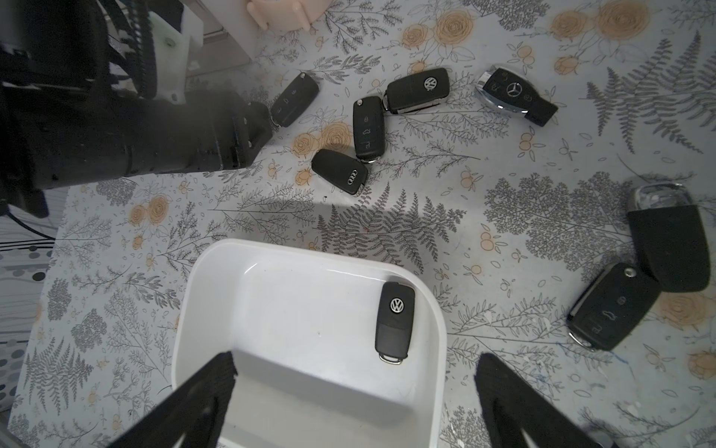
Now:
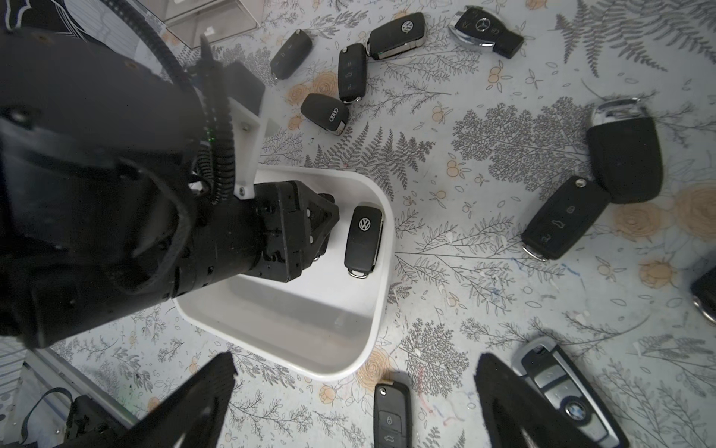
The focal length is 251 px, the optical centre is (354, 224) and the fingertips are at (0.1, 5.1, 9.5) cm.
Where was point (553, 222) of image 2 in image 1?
[604, 312]
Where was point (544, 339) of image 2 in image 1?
[598, 434]
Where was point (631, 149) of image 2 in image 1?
[678, 239]
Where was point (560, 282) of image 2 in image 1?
[609, 370]
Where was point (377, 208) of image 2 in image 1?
[409, 286]
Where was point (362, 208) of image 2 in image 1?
[393, 285]
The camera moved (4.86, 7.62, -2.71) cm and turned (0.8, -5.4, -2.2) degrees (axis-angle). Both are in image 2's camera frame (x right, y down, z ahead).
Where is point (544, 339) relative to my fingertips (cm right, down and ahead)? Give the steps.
Match in image 1: (598, 434)
Lens distortion: small
Corrected for the turn = (598, 434) rotated by (-0.8, 5.4, 2.2) degrees = (643, 474)
Parallax in y = 474 - 339 = 135 px
Pixels from centre = 474 - 224 = 250 px
Depth = (focal length * move down - pixels from centre * move ahead) / parallax = (251 * 7.62 - 250 * (-2.71)) / 135 = (1912.62 - (-677.5)) / 135 = 2590.12 / 135 = 19.2 cm
Right of the camera ≈ 14.6 cm
Down from the camera ≈ 8.2 cm
From the fingertips = (right, down, depth) - fingertips = (14.6, 8.2, 19.2) - (0.1, 5.1, 9.5) = (14.5, 3.1, 9.7) cm
If I closed now, would that point be between the fingertips? no
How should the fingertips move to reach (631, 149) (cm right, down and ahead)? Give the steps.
Match in image 1: (678, 239)
Lens distortion: small
Corrected for the turn = (678, 239) rotated by (-0.8, 5.4, 2.2) degrees = (750, 260)
Parallax in x = 750 - 631 = 119 px
Pixels from centre = 750 - 354 = 396 px
Depth = (focal length * move right - pixels from centre * move ahead) / parallax = (251 * 4.86 - 396 * (-2.71)) / 119 = (1219.86 - (-1073.16)) / 119 = 2293.02 / 119 = 19.3 cm
Right of the camera ≈ 21.4 cm
Down from the camera ≈ -5.3 cm
From the fingertips = (right, down, depth) - fingertips = (21.4, -5.3, 19.3) - (0.1, 5.1, 9.5) = (21.3, -10.4, 9.8) cm
If I closed now, would that point be between the fingertips? no
